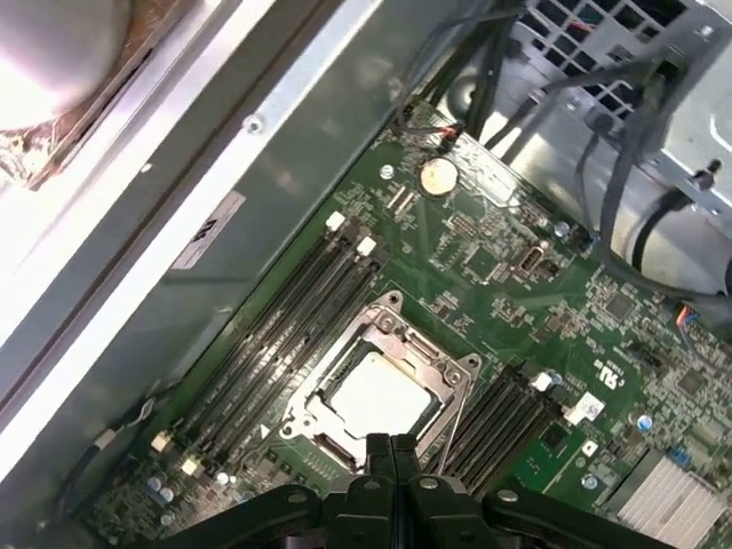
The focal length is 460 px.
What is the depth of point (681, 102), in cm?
16.8
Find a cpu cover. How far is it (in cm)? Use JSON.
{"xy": [434, 364], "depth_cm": 24.8}
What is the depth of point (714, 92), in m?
0.167
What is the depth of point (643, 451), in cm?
24.9
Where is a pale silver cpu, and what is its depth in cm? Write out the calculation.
Location: (378, 395)
Edge pixels: (345, 378), (410, 428)
Span in the image = √((410 − 345)² + (428 − 378)²) = 82 px
Physical span ≈ 4.4 cm
Distance = focal length × physical span / span in the image = 460 × 4.4 / 82 = 24.7 cm
